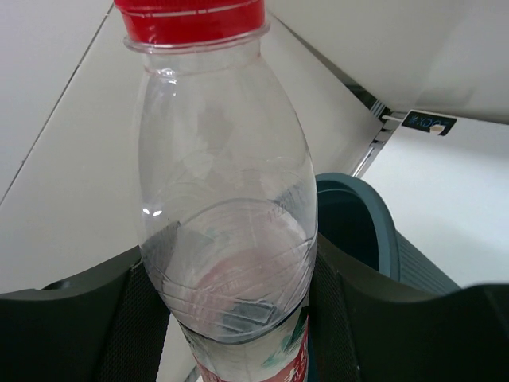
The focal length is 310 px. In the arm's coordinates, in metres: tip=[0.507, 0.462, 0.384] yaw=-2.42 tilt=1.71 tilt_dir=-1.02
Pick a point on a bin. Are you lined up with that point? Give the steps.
Bin: at (358, 223)
Going straight down, the gripper lands: right of the picture
Error right in the picture: about -0.022 m
Error up in the picture: about 0.135 m
Picture right, in the arm's axes = (cos(yaw), sin(yaw)) = (cos(-2.42), sin(-2.42)) = (-0.751, -0.661)
Picture up, in the arm's axes = (-sin(yaw), cos(yaw)) = (0.661, -0.751)
Move = error right * picture right + error up * picture up = -0.022 * (-0.751, -0.661) + 0.135 * (0.661, -0.751) = (0.106, -0.087) m
Target = tip + move = (0.507, 0.462) + (0.106, -0.087) = (0.613, 0.375) m
Distance to move = sqrt(0.106^2 + (-0.087)^2) = 0.137 m
Lined up (within 0.02 m)? 0.137 >= 0.02, so no
